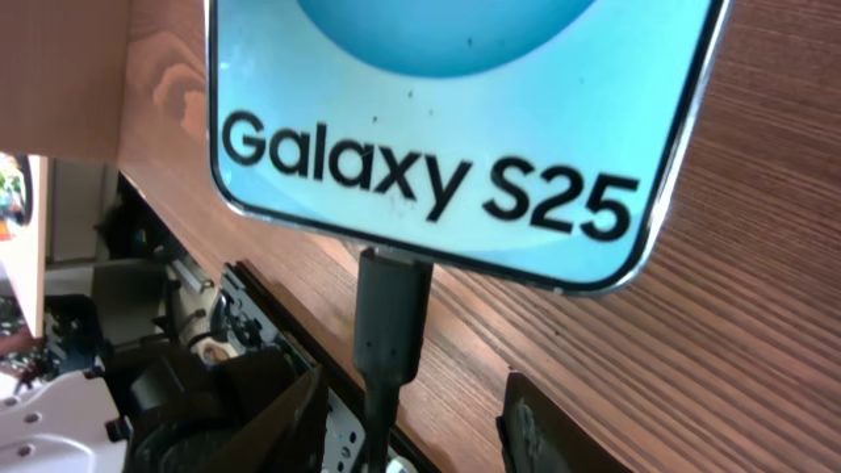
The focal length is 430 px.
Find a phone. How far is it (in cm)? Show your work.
Position in the image: (456, 132)
Edges: (209, 147), (686, 147)
Apparent size = 686 − 209 = 477 px
Actual size ≈ 6.9 cm
Distance from the camera = focal length × actual size / apparent size = 430 × 6.9 / 477 = 6.2 cm
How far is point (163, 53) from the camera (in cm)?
55.3
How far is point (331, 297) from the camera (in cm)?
37.6
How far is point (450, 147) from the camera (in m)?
0.058
